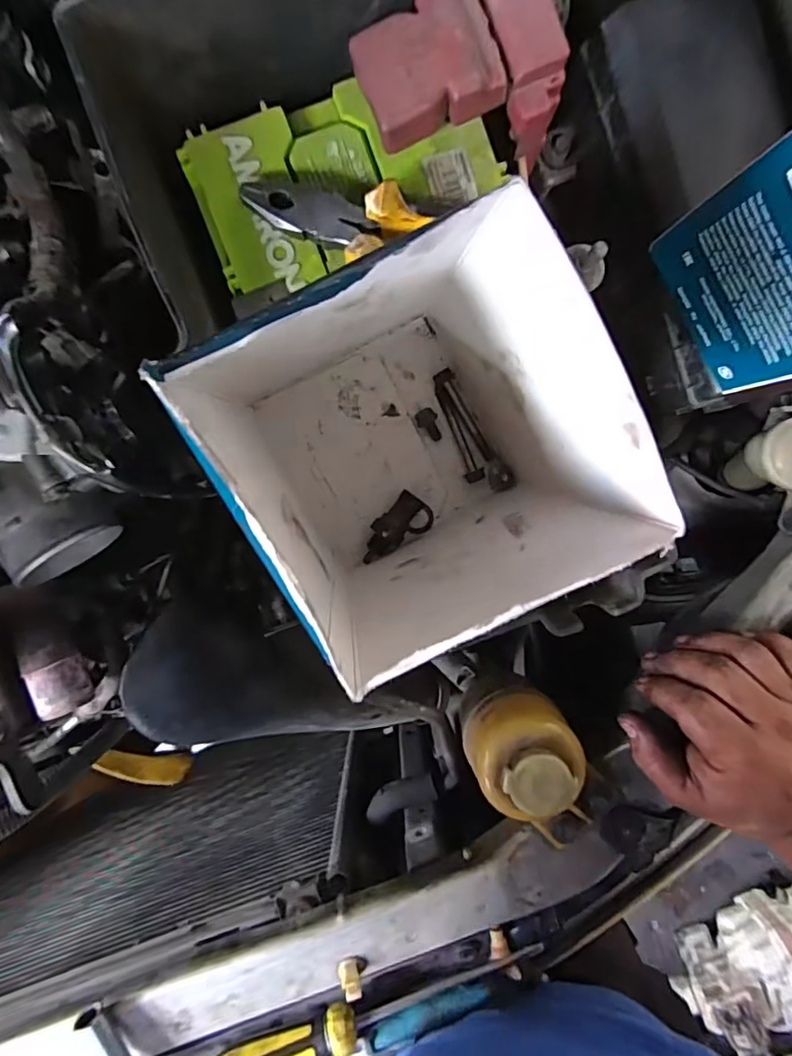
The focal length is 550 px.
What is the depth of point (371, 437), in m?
0.172
